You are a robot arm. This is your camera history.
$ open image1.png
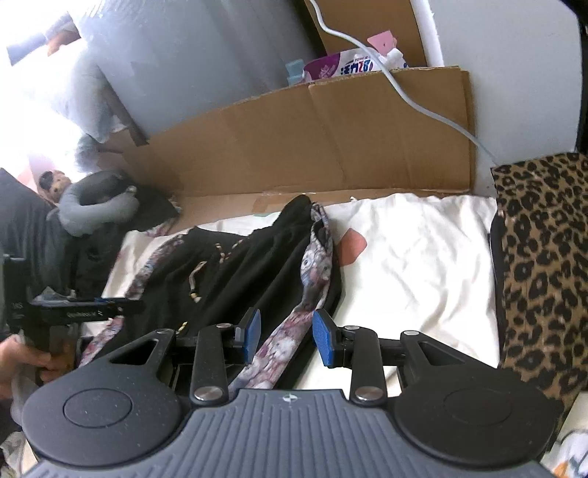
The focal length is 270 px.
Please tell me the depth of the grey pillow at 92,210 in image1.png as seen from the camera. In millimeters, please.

597 mm

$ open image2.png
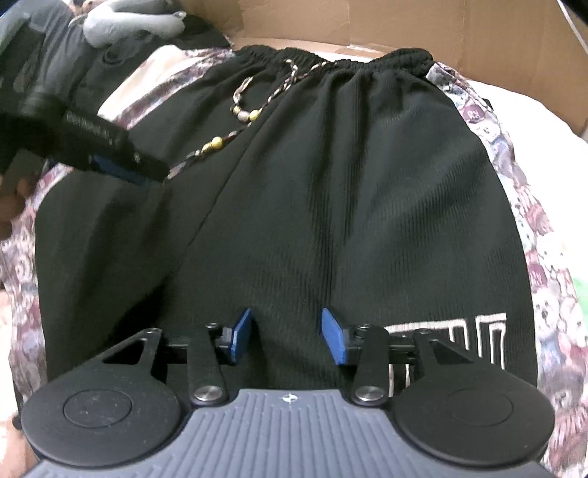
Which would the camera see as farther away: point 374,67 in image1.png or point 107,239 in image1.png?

point 107,239 in image1.png

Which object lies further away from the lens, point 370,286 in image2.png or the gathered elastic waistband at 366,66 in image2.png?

the gathered elastic waistband at 366,66 in image2.png

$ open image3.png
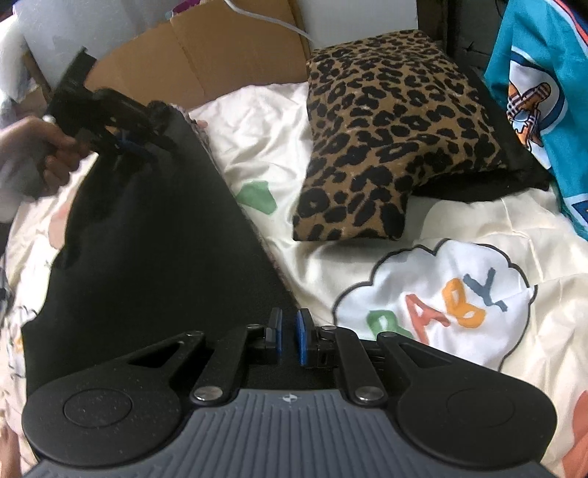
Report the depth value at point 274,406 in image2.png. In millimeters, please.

53 mm

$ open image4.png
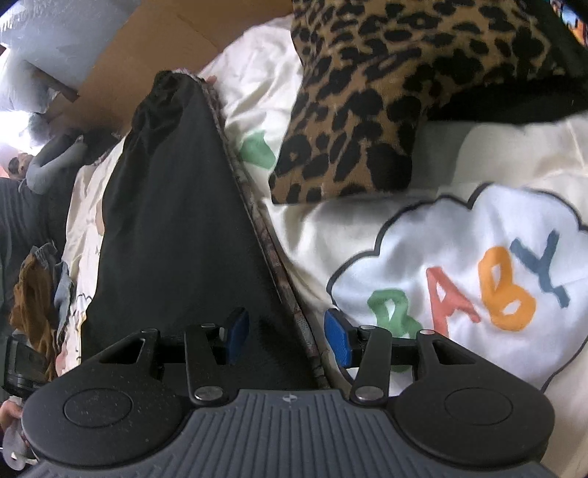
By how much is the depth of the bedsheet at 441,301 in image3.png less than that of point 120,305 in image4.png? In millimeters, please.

106 mm

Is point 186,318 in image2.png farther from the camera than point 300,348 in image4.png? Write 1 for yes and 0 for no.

1

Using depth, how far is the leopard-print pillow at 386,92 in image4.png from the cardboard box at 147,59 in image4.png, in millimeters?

609 mm

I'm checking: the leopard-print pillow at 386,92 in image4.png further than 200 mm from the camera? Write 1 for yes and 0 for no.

0

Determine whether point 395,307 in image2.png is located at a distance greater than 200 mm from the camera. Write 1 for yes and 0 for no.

0

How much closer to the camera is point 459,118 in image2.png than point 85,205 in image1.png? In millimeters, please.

437 mm

